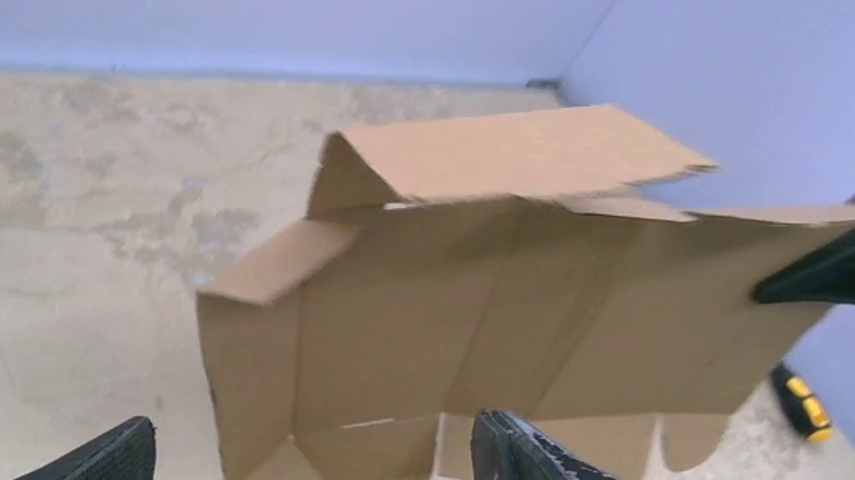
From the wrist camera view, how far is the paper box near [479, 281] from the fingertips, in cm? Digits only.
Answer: 13.6
